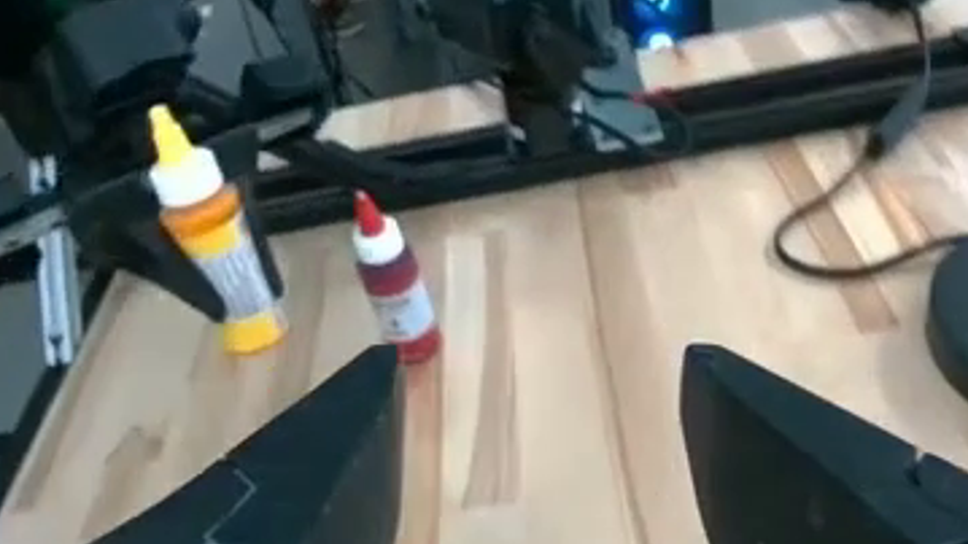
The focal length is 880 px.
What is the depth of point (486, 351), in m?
0.55
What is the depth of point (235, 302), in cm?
38.5
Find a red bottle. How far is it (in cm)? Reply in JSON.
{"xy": [389, 270], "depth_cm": 51.0}
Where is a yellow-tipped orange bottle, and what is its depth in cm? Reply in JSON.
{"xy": [203, 219], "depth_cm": 36.4}
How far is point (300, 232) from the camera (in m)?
0.70
